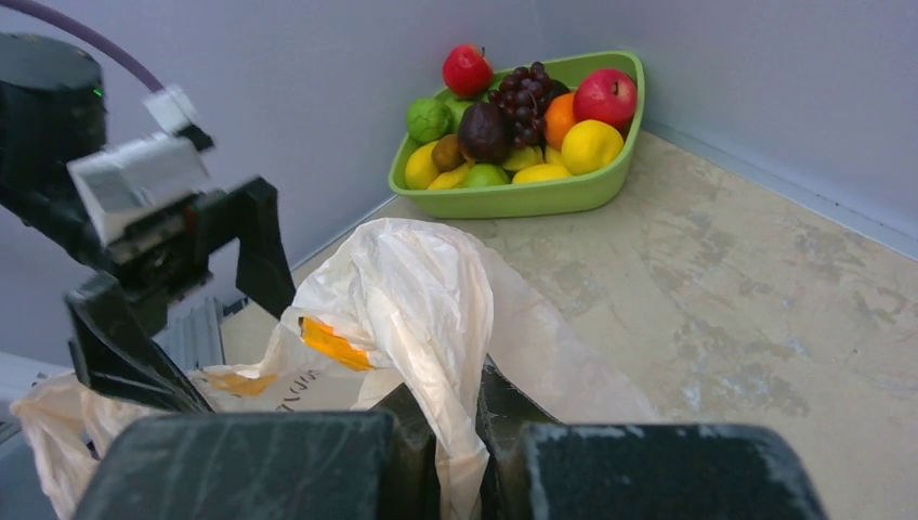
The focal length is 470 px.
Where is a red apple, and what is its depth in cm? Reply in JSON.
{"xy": [467, 67], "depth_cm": 71.4}
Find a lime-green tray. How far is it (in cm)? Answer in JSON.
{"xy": [578, 194], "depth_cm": 57.7}
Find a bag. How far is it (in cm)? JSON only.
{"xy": [412, 306], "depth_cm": 11.2}
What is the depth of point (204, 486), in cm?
3.1
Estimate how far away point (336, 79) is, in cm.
71.3
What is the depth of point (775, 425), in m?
0.394
